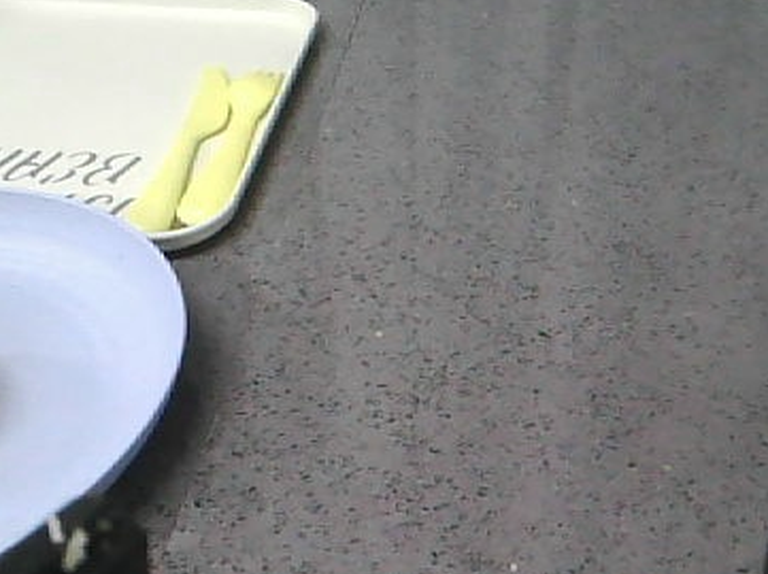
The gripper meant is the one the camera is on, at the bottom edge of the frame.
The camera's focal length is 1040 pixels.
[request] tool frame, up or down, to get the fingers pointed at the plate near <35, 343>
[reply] Shift down.
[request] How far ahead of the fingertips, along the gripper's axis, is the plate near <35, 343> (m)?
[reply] Approx. 0.284 metres.
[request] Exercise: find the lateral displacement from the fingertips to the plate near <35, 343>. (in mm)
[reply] It's 162 millimetres to the left.
